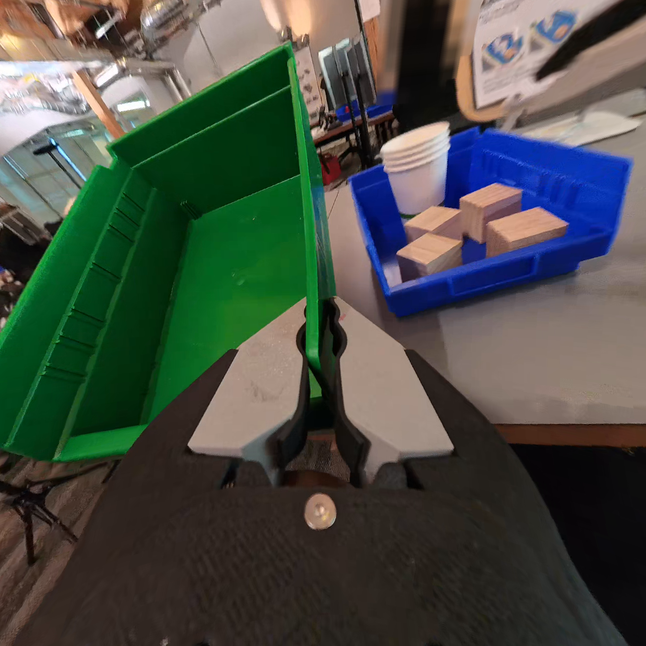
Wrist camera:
Am I right that the surface at (609, 526) is closer to the camera than the surface at (57, 121), or not? True or false? true
Am I right that the surface at (22, 604) is closer to the camera than the blue bin at (489, 279), or not? True or false? false
Am I right that the surface at (392, 277) is closer to the camera than the empty green bin at (227, 244), or not? True or false? false
Am I right that the surface at (386, 138) is closer to the camera than the surface at (141, 319), or not? True or false? false
